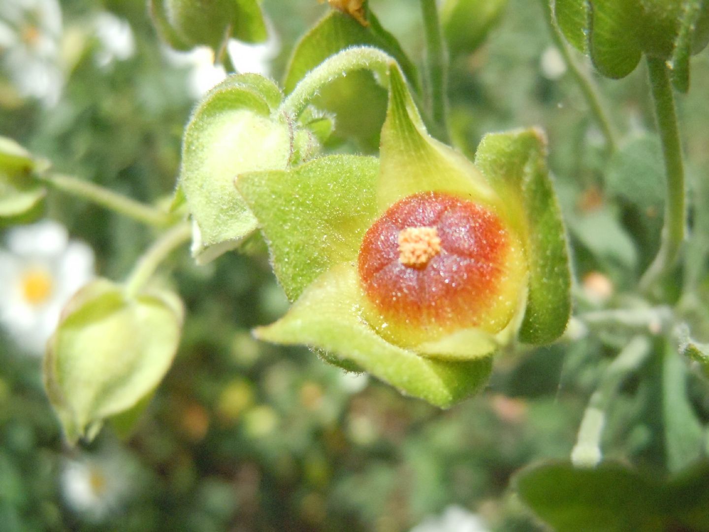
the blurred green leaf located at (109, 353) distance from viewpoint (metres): 0.061
